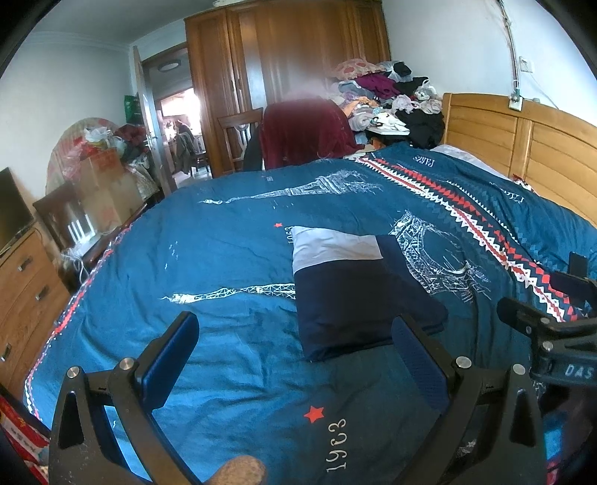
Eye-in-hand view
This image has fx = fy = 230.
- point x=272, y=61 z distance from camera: 155.0 cm
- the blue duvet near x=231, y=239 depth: 66.0 cm
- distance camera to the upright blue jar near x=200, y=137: Not in view
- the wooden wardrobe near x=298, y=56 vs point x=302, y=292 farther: The wooden wardrobe near x=298, y=56
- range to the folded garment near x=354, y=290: 41.5 cm
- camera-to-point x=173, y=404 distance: 25.7 cm
